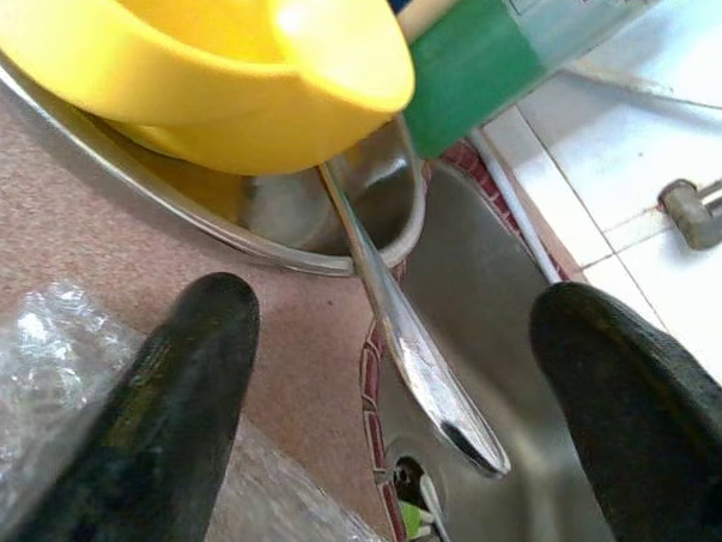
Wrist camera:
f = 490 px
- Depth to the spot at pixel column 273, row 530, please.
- 9.5cm
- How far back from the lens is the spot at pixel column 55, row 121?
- 9.3cm
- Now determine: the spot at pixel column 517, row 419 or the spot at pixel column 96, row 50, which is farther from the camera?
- the spot at pixel column 517, row 419
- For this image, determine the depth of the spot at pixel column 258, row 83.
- 8.9cm
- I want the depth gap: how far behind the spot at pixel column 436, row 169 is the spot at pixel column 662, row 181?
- 8.2cm
